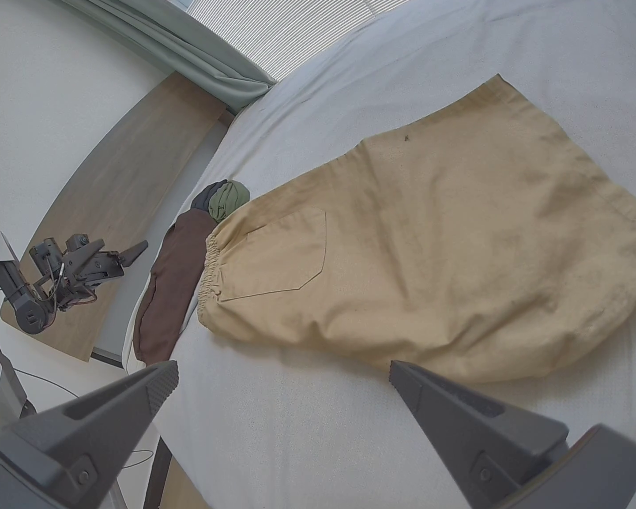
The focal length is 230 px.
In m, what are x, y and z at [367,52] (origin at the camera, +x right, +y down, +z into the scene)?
(0.152, -0.527, 0.483)

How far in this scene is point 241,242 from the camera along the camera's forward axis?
33.5 cm

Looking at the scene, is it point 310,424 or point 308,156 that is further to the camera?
point 308,156

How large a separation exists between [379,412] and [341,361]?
0.173ft

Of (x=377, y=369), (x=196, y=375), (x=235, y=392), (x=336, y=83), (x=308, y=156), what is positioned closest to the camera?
(x=377, y=369)

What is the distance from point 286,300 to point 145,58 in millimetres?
1586

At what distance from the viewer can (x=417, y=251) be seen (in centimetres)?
18.2

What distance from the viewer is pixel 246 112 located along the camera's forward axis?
1.040 m

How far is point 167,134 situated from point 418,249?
1223 millimetres

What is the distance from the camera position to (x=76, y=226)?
56.4 cm

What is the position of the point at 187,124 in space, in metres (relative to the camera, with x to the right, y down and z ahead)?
(-0.666, -0.692, 0.976)

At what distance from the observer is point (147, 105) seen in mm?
809

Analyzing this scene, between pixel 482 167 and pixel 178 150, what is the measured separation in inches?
47.06

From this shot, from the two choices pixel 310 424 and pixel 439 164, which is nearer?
pixel 310 424

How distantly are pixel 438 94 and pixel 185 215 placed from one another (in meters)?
0.608

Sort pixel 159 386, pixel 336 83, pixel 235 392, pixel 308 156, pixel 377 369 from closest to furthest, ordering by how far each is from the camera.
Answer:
pixel 159 386 → pixel 377 369 → pixel 235 392 → pixel 308 156 → pixel 336 83

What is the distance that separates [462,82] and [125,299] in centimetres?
113.3

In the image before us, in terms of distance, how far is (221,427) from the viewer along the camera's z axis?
219 mm

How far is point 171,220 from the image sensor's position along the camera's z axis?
888 millimetres

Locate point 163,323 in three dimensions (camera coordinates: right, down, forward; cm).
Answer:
(-31.4, 14.6, 39.4)

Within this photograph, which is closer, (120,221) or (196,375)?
(196,375)

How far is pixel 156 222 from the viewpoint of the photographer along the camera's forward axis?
0.832 meters

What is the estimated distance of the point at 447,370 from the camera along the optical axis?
12.2 centimetres
